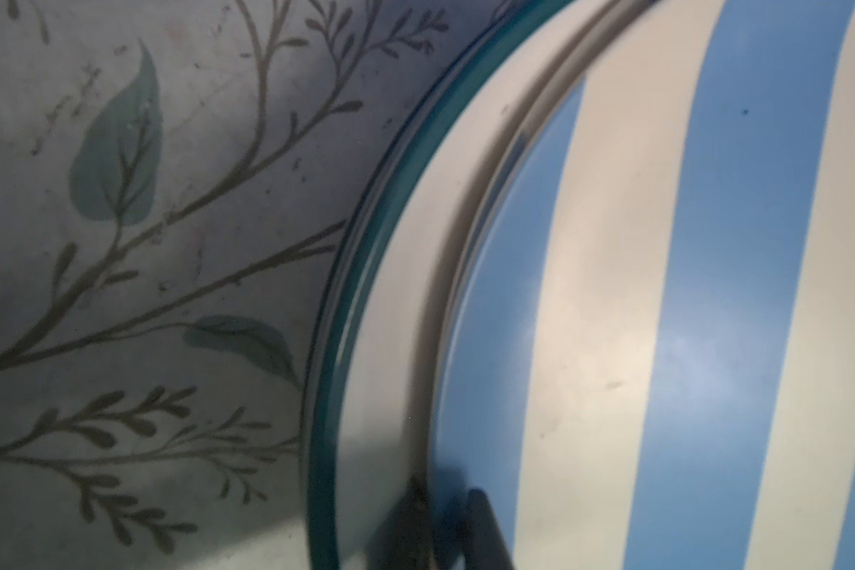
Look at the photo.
<question>Which way, and how far, should the hand shift sideways to be centered on the blue-and-white striped round plate at (781, 421)? In metres, please.</question>
<answer>From here, 0.08 meters to the right.</answer>
<question>Could you estimate how far the blue-and-white striped round plate at (781, 421) is from the camera? In metres, please.</question>
<answer>0.12 meters or so.</answer>
